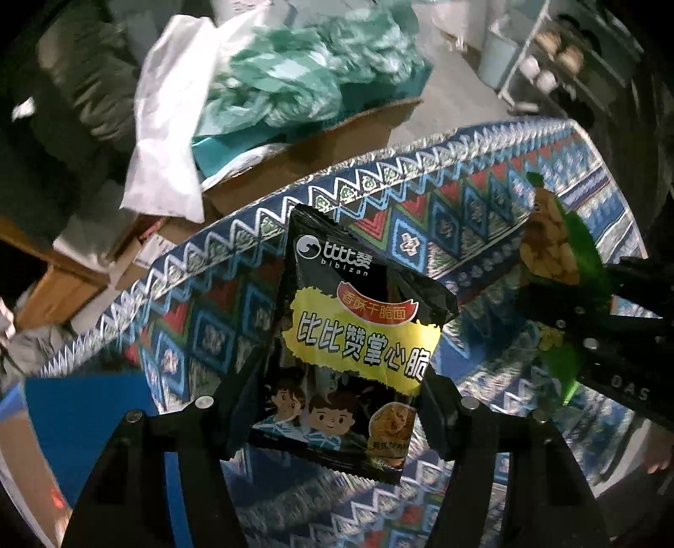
Input: camera to point column 327, row 341 distance pls
Report lengths in inches.
Output: 3.7 inches.
Input: Tell me the distance between the camera and point column 512, row 124. Report lengths in inches.
Output: 7.5 inches.
Input: Point column 239, row 175 is how far from point column 519, row 367 (inches)?
Output: 12.9 inches.
Input: Please tell me whether point column 239, row 175 or the black snack packet at column 354, row 358 is farther from the camera.
Output: Point column 239, row 175.
Input: What distance is point column 299, row 243 from the camera at (inches)?
Output: 4.0 inches.
Input: How much distance separates the camera from point column 519, row 367 (inches)?
Output: 6.5 inches.
